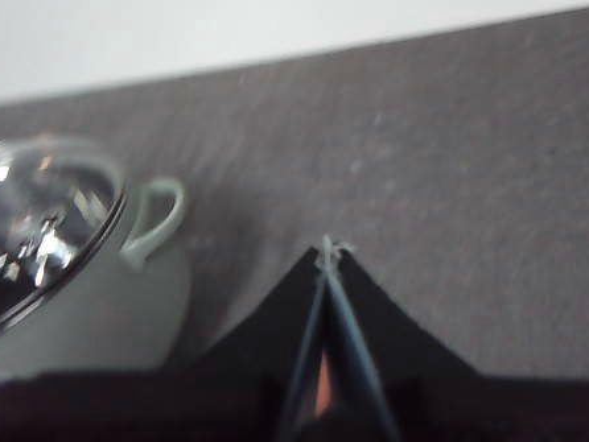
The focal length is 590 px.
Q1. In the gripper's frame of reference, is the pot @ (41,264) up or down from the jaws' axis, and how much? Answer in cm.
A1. down 19.9

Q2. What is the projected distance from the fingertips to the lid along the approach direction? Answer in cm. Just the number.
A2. 32.3

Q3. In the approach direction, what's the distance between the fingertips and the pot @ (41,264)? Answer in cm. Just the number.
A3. 32.0

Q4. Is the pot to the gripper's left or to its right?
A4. left

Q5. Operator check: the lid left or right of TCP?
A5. left

